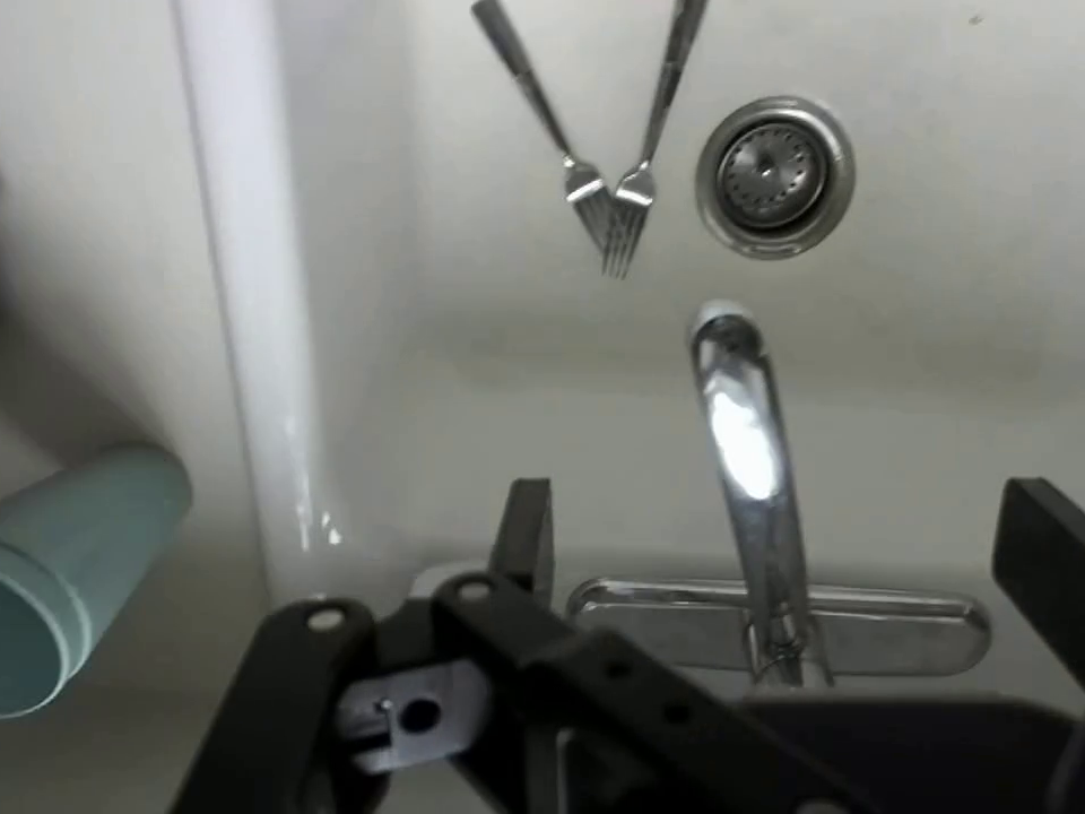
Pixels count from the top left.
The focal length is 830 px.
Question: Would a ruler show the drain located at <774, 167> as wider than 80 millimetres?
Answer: yes

